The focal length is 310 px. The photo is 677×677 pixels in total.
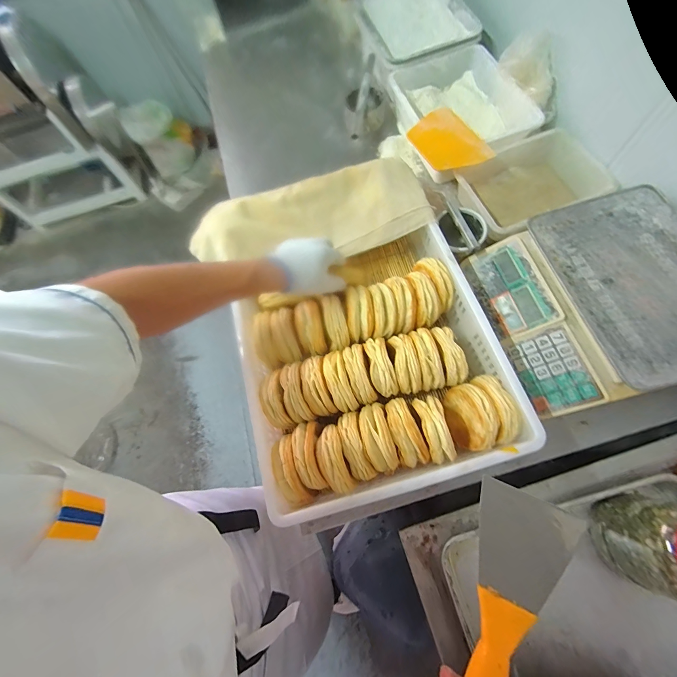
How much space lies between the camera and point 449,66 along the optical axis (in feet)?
2.933

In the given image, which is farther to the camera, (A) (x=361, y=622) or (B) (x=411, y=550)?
(A) (x=361, y=622)

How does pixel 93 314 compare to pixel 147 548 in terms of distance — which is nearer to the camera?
pixel 147 548

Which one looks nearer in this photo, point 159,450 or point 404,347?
point 404,347

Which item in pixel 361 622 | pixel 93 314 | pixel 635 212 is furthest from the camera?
pixel 361 622

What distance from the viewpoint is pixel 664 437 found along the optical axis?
56.8 cm

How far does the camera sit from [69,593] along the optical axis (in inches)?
7.61

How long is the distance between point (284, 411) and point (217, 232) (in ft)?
1.290

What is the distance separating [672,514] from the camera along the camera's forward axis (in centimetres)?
41.1

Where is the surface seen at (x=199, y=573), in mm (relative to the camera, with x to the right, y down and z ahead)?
(-134, 227, 299)

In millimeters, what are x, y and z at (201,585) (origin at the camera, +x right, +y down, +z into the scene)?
(-131, 235, 295)

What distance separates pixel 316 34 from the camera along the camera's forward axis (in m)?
1.314

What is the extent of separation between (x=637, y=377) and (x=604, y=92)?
1586 millimetres

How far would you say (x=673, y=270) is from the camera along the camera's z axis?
534 millimetres

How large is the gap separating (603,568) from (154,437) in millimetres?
1696

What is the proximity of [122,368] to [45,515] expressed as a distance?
0.475 ft

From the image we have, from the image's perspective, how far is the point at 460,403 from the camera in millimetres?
527

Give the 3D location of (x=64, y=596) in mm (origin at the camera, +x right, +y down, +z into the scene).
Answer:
(-169, 159, 191)

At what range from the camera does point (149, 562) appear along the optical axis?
0.249 meters

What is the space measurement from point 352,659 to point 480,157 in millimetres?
1705

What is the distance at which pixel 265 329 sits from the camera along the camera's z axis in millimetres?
557

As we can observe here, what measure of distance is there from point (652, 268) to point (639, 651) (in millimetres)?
603

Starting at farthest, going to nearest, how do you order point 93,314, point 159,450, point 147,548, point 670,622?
1. point 159,450
2. point 670,622
3. point 93,314
4. point 147,548
